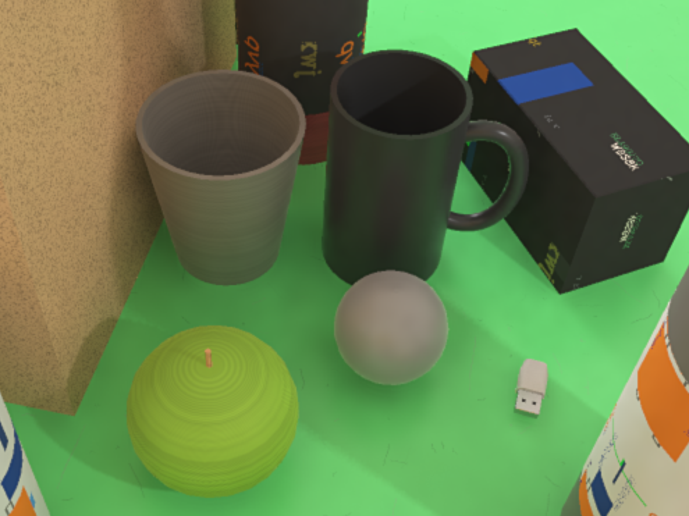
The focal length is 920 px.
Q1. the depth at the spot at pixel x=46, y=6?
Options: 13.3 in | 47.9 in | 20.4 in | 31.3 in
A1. 13.3 in

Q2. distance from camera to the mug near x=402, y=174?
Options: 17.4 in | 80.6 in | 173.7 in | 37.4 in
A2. 17.4 in

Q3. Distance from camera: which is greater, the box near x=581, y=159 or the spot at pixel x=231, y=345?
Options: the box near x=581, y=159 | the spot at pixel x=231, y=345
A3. the box near x=581, y=159

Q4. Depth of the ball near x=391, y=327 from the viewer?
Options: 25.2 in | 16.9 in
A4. 16.9 in

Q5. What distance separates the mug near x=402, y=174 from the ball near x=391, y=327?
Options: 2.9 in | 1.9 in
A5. 2.9 in

